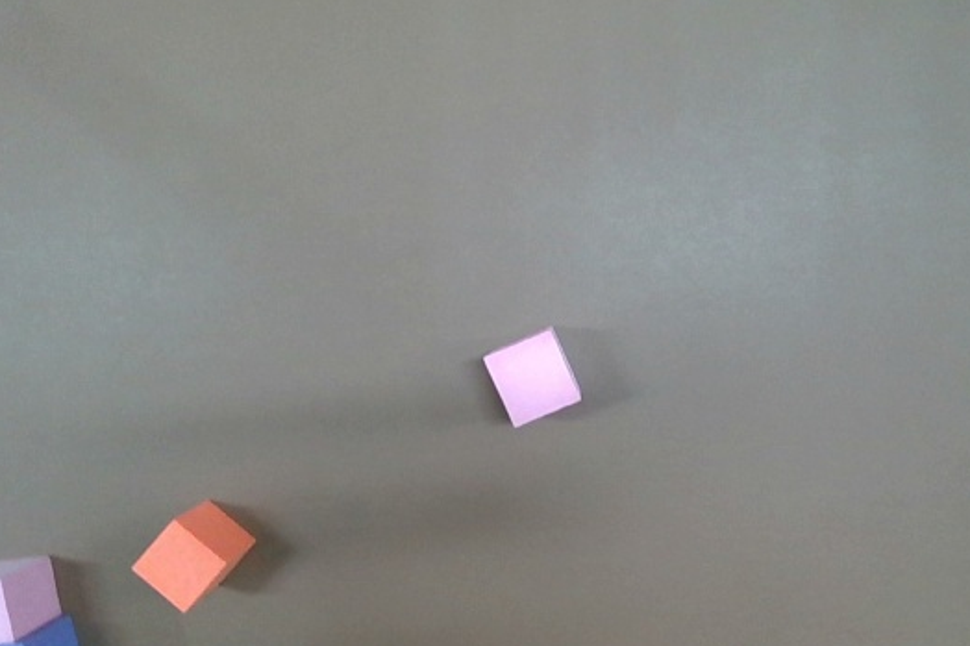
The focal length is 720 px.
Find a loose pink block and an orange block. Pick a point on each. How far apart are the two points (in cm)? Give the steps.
Loose pink block: at (534, 376), depth ≈ 57.9 cm
Orange block: at (193, 552), depth ≈ 61.5 cm
Gap in the image plane ≈ 33.2 cm
Depth gap = 61.5 - 57.9 = 3.6 cm
Straight-line distance = √(gap in the image plane² + depth gap²) = √(33.2² + 3.6²) = 33.4 cm
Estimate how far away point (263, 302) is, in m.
0.640
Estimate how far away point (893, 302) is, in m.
0.617
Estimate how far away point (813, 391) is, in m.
0.632
